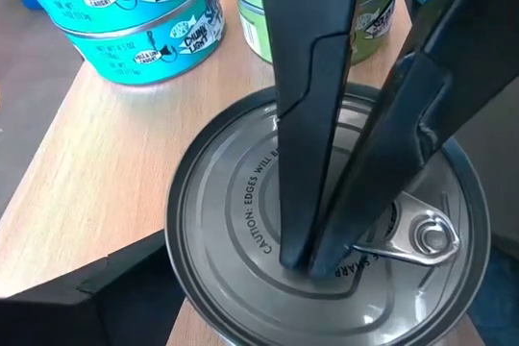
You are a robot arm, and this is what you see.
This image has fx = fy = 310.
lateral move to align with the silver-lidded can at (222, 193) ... Left 3.2 cm
